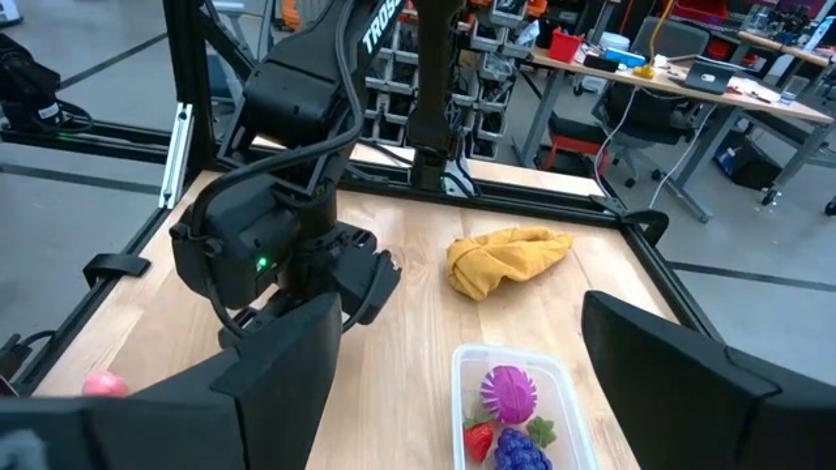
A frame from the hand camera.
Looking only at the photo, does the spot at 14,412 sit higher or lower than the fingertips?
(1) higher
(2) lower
2
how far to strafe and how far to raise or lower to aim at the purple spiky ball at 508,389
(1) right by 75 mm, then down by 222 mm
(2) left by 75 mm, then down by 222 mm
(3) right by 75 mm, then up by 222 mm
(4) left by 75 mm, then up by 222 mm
1
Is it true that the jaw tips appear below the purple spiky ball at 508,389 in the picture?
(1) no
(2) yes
1
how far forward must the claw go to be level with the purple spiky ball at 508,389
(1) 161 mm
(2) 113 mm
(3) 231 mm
3
